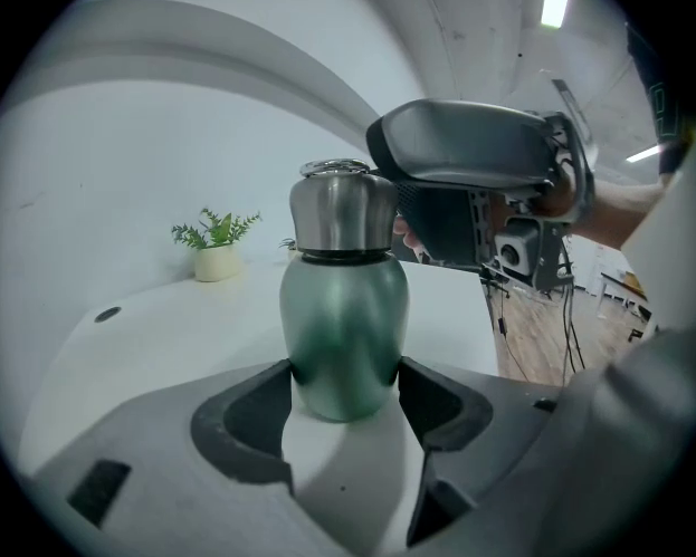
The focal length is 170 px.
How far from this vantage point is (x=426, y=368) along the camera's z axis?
69 mm

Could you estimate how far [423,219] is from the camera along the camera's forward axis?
11.0cm

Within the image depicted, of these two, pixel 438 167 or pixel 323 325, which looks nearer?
pixel 438 167

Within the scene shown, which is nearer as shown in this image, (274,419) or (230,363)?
(274,419)

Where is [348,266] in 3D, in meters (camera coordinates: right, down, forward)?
(0.000, -0.005, 0.063)

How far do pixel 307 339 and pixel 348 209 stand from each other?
0.181 ft

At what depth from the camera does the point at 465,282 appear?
1.101 feet

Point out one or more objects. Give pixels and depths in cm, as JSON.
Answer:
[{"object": "travel cup", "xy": [344, 317], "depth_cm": 6.3}]

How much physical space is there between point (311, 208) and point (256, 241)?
54.6 centimetres

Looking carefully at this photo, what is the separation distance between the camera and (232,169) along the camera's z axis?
387mm

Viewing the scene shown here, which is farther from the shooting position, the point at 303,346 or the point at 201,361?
the point at 201,361

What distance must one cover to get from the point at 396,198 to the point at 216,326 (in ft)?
0.789

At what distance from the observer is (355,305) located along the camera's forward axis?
0.204ft

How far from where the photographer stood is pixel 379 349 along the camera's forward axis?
0.070 meters

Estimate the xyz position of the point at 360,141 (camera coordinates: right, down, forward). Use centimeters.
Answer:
(7.9, -83.2, 85.2)

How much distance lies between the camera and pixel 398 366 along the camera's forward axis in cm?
8.6

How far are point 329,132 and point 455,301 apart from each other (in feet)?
2.874

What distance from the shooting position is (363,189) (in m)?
0.056
